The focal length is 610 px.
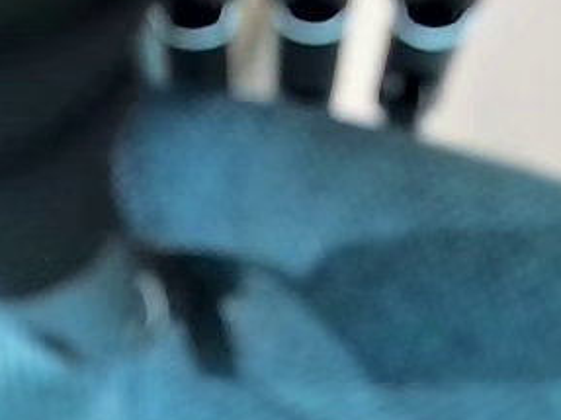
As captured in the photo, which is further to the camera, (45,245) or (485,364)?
(485,364)

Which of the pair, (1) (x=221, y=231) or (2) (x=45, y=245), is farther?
(1) (x=221, y=231)

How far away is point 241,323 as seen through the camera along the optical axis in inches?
4.11

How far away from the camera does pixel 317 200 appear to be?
0.358ft

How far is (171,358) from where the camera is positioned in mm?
99

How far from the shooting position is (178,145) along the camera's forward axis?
0.113 m

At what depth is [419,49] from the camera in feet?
0.384

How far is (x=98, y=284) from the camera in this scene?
8.1 centimetres

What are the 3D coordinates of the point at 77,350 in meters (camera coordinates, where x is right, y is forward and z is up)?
(-0.031, 0.091, -0.021)

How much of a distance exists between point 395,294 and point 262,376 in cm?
2.6

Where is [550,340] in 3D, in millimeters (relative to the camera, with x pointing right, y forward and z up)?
(45, 102, -22)

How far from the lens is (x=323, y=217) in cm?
10.8

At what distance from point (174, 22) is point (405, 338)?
0.073m

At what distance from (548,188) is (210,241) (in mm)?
60

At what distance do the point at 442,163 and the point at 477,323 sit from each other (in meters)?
0.028

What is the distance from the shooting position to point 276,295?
107 millimetres

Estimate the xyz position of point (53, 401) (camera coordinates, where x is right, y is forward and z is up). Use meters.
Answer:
(-0.036, 0.095, -0.030)

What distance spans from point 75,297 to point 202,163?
3.9 cm

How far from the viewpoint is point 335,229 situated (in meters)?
0.108

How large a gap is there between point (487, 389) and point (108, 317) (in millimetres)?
62
